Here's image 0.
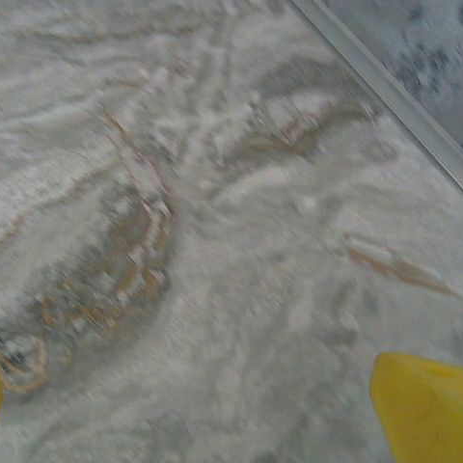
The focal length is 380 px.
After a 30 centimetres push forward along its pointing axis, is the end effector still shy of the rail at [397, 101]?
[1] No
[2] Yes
[1] No
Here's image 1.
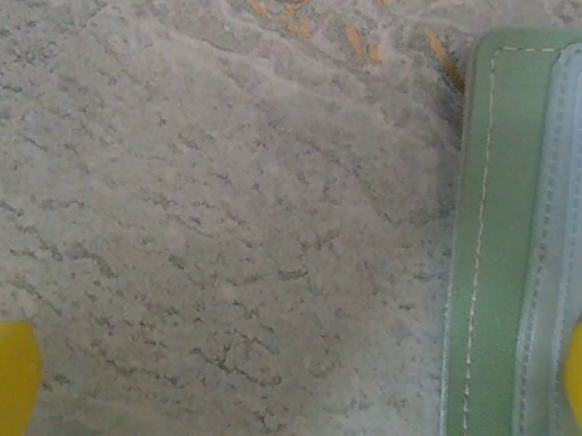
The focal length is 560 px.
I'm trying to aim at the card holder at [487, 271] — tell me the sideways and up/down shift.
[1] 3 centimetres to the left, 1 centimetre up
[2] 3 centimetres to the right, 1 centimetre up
[2] 3 centimetres to the right, 1 centimetre up
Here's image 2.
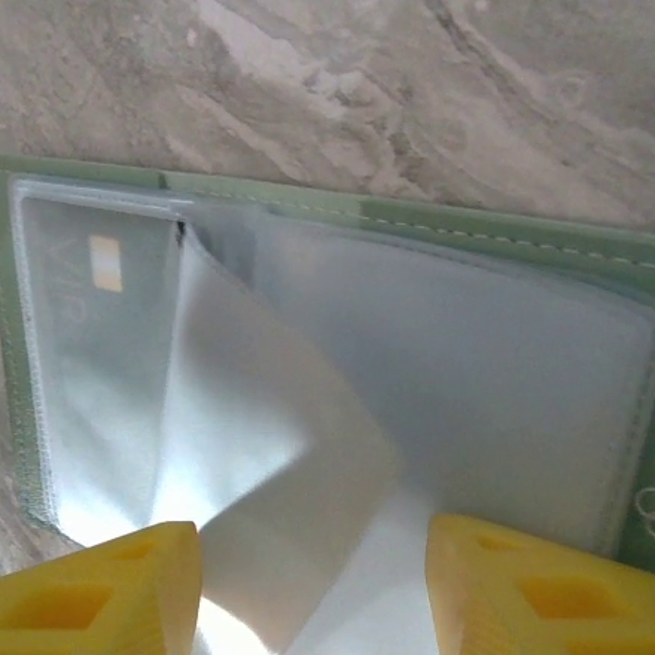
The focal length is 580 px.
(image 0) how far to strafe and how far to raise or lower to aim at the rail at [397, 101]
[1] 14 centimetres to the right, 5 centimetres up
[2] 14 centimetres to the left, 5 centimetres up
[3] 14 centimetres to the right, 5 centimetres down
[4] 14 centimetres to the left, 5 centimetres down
[1] 14 centimetres to the right, 5 centimetres up
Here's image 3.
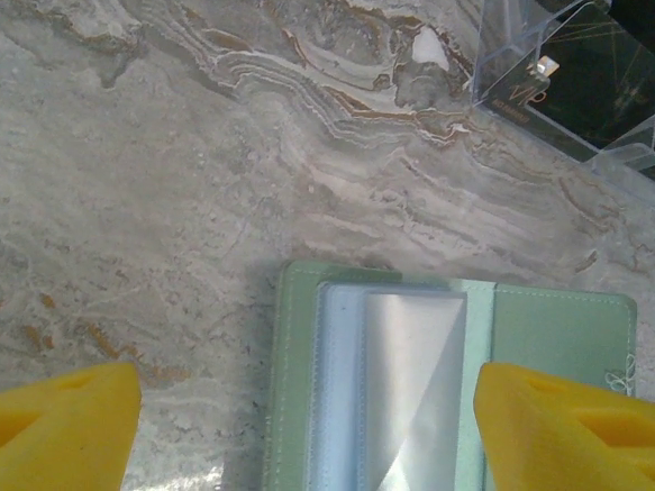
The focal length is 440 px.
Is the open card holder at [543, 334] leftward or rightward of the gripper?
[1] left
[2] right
[2] right
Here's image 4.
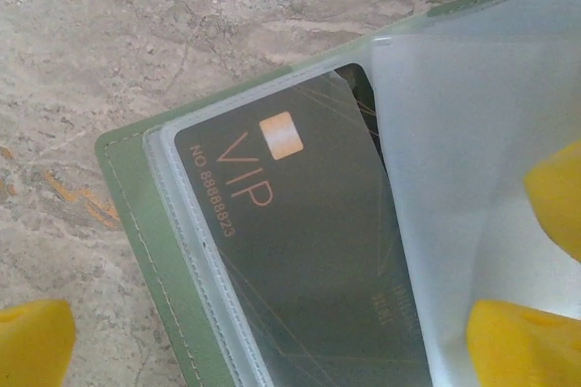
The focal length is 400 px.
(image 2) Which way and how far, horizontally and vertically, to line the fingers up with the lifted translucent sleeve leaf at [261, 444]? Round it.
1 centimetre to the left, 1 centimetre up.
